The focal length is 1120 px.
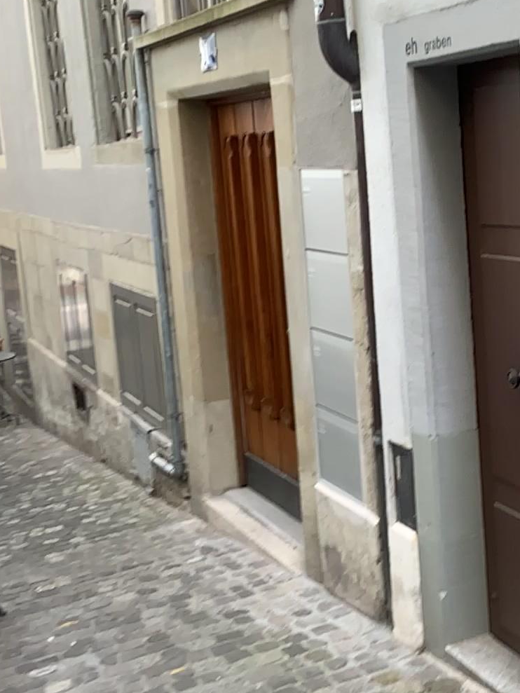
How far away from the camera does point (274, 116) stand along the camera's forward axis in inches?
181

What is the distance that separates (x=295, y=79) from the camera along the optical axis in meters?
4.31

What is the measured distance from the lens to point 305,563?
4.84 m

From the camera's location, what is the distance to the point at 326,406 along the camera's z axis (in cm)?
438

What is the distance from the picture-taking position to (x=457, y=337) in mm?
3550

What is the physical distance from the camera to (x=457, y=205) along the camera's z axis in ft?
11.4

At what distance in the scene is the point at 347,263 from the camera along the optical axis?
3977 mm

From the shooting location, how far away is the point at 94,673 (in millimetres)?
4166

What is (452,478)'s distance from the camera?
3637mm

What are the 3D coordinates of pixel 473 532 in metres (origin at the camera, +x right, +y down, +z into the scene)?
(0.71, 0.61, 3.67)
